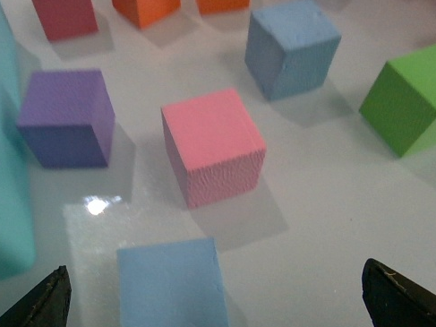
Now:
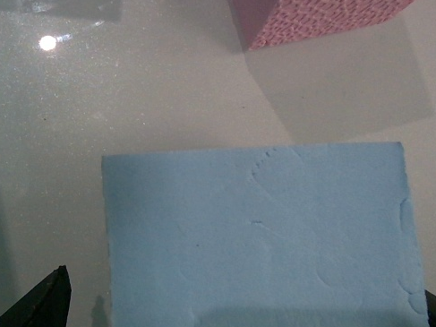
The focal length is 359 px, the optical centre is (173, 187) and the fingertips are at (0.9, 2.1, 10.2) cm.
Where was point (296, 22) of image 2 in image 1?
[204, 193]
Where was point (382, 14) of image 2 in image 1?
[247, 184]
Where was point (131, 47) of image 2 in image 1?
[136, 212]
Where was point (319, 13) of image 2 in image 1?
[213, 188]
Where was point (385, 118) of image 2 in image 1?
[263, 233]
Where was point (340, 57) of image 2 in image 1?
[237, 206]
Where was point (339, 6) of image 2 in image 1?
[220, 185]
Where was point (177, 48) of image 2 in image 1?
[157, 210]
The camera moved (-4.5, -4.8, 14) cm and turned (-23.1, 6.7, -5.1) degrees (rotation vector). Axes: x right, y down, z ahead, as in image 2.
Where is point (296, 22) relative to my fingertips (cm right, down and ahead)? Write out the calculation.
In image 1: (204, 193)
Lens distortion: small
With the camera's turn undone = (204, 193) rotated by (23.1, -6.7, 5.1) degrees = (168, 42)
Parallax in x = 168 - 296 = -128 px
Pixels from centre = 168 - 173 = -5 px
Depth = (focal length * move right - pixels from centre * move ahead) / parallax = (359 * (-4.5) - (-5) * 14) / (-128) = (-1615.5 - (-70)) / (-128) = -1545.5 / (-128) = 12.1 cm
Right of the camera = (x - centre x) * depth / focal length = (296 - 173) * 12.1 / 359 = 4.1 cm
Down from the camera = (y - centre y) * depth / focal length = (22 - 187) * 12.1 / 359 = -5.6 cm
Offset = (right, down, depth) - fingertips = (4.1, -5.6, 12.1) - (0.9, 2.1, 10.2) = (3.2, -7.7, 1.9) cm
Would the fingertips close on that exact spot? no
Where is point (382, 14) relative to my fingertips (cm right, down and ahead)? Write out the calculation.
In image 1: (247, 184)
Lens distortion: small
With the camera's turn undone = (247, 184) rotated by (23.1, -6.7, 5.1) degrees = (215, 37)
Parallax in x = 215 - 382 = -167 px
Pixels from centre = 215 - 173 = 42 px
Depth = (focal length * move right - pixels from centre * move ahead) / parallax = (359 * (-4.5) - 42 * 14) / (-167) = (-1615.5 - 588) / (-167) = -2203.5 / (-167) = 13.2 cm
Right of the camera: about 7.8 cm
Down from the camera: about -6.5 cm
Offset = (right, down, depth) - fingertips = (7.8, -6.5, 13.2) - (0.9, 2.1, 10.2) = (6.9, -8.6, 3.0) cm
Would the fingertips close on that exact spot? no
